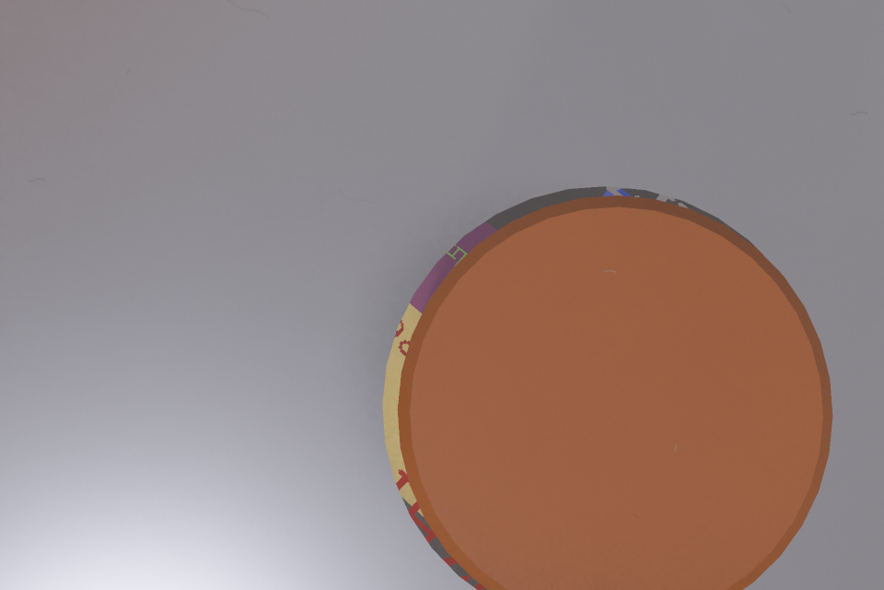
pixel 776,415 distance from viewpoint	269 millimeters.
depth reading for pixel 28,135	398 millimeters.
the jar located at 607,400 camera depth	269 millimeters.
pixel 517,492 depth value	268 millimeters.
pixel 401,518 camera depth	397 millimeters.
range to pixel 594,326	269 millimeters.
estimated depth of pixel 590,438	268 millimeters.
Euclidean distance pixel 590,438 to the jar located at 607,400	7 millimeters.
